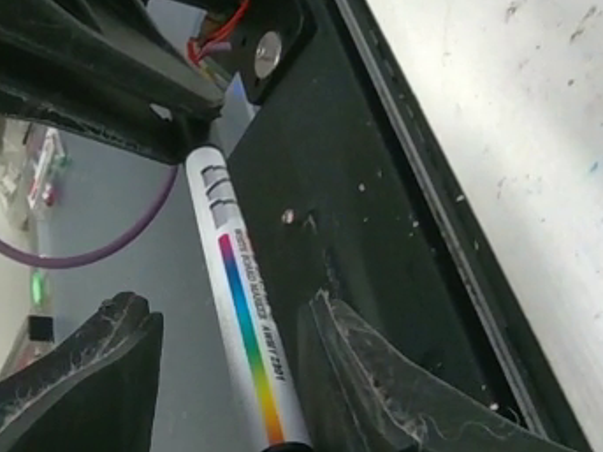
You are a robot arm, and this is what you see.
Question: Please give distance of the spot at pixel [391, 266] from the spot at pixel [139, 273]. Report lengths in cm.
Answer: 31.2

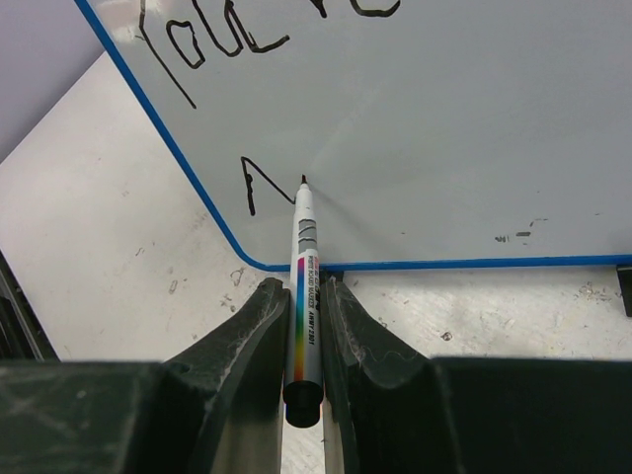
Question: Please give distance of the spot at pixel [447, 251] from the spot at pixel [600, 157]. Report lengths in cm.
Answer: 8.2

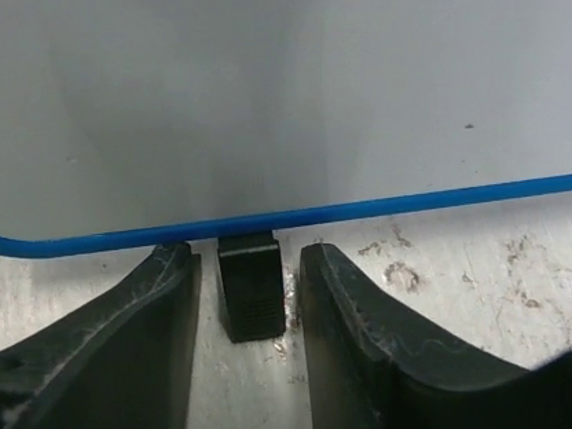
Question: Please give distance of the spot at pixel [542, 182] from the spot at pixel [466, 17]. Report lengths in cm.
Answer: 5.7

